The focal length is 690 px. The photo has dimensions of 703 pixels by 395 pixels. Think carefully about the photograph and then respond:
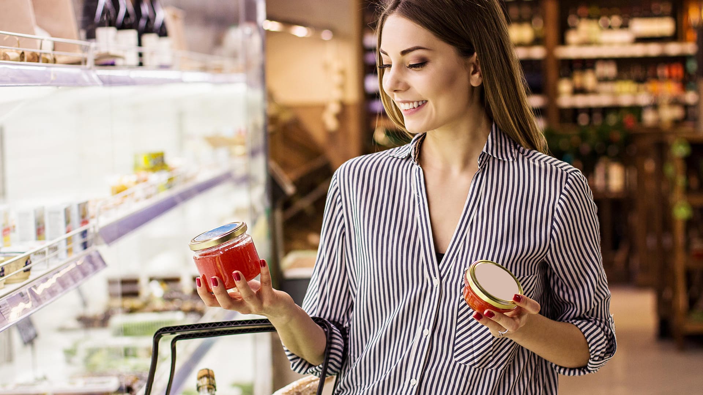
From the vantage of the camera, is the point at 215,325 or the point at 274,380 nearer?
the point at 215,325

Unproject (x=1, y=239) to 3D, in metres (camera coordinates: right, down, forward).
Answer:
(-0.75, 0.09, 1.47)

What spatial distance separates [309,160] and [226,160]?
1.43 metres

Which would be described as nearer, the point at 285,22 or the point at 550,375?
the point at 550,375

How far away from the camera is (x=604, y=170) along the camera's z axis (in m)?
6.97

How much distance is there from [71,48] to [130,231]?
17.9 inches

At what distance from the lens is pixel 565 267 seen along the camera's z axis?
1305 millimetres

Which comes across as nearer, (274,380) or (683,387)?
(274,380)

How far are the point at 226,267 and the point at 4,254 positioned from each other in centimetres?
48

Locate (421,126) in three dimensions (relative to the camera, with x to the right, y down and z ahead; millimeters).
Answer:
(129, -130, 1264)

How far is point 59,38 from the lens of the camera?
156cm

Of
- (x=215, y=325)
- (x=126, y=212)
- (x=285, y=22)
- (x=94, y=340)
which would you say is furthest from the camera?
(x=285, y=22)

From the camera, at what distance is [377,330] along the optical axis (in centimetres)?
136

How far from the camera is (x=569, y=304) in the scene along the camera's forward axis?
4.39 ft

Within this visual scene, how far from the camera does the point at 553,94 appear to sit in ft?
25.0

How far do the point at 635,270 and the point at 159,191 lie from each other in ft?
18.9

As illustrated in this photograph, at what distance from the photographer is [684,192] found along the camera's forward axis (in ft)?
15.6

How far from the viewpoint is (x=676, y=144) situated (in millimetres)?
4598

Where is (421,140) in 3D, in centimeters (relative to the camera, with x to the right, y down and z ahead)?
(15, -12, 144)

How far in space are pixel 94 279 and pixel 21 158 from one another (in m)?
0.53

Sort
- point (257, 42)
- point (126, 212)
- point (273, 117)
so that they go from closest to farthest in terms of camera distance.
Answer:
point (126, 212), point (257, 42), point (273, 117)

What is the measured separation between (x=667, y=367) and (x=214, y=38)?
355 centimetres

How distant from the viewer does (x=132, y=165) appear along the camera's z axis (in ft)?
8.29
